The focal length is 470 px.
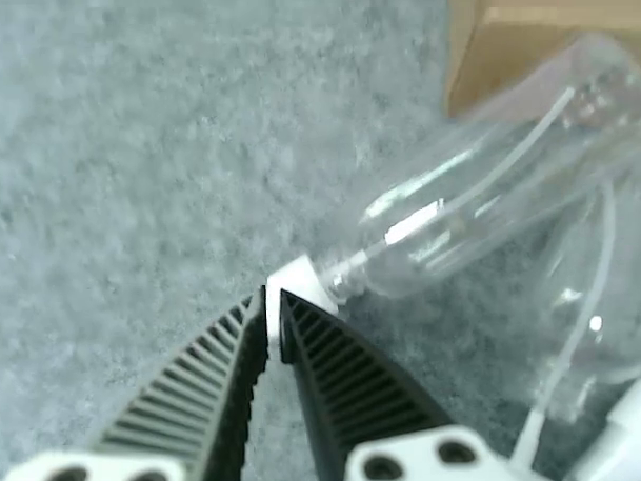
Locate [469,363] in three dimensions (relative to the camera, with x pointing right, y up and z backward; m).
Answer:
(0.049, -0.041, -0.156)

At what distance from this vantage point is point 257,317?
118mm

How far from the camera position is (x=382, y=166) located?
177mm

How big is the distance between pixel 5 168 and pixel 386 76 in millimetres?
160

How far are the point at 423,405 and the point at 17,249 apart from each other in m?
0.172

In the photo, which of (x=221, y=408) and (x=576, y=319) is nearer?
(x=221, y=408)

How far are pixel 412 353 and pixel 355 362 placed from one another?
0.209 feet

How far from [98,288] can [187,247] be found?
37 millimetres

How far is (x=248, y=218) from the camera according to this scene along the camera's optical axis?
17.9cm

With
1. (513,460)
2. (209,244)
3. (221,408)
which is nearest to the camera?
(221,408)

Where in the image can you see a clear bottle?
[480, 212]

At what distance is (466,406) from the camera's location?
0.501 feet

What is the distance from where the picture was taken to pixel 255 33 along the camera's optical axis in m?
0.200

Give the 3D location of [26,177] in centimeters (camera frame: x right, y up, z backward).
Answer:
(-12.0, 2.6, -19.5)

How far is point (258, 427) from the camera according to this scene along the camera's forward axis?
0.519ft

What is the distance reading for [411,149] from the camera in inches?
6.99

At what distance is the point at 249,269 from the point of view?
0.568 feet

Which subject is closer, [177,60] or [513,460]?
[513,460]
